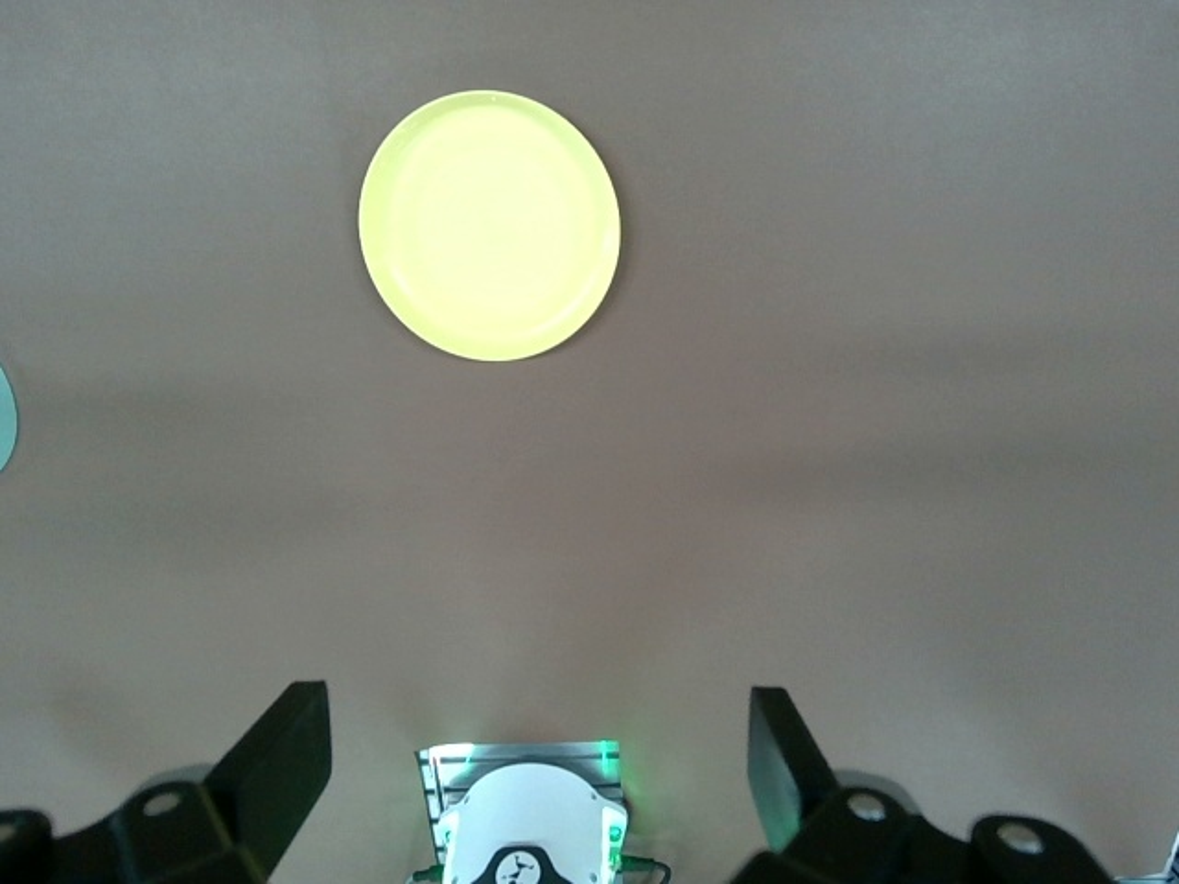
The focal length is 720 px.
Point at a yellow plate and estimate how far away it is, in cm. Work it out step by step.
Location: (492, 225)
Endpoints: (393, 129), (587, 323)
Size in the image = √((587 - 393)² + (323 - 129)²) = 274 px
Physical size ≈ 18.9 cm
Depth = focal length × physical size / size in the image = 720 × 18.9 / 274 = 49.7 cm
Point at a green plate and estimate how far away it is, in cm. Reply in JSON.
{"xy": [6, 415], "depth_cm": 56.6}
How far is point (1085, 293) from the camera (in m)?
0.535
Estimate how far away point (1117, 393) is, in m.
0.562
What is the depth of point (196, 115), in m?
0.493
